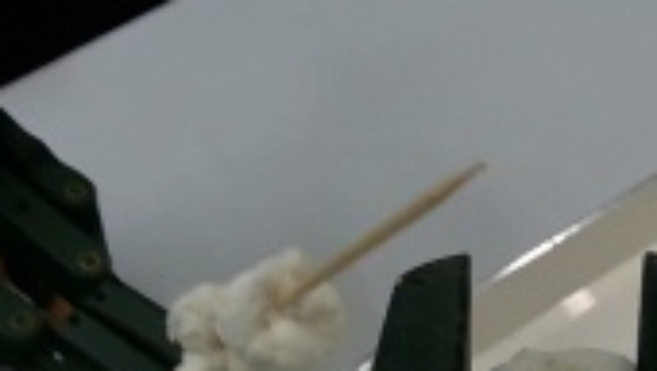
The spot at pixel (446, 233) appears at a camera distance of 11.1 inches.
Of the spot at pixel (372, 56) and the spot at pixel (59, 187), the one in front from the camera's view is the spot at pixel (59, 187).
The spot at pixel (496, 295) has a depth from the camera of 9.2 inches.
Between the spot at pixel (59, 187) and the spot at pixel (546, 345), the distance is 5.3 inches.
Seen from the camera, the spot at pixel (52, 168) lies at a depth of 9.2 inches.
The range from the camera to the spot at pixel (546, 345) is 9.0 inches.
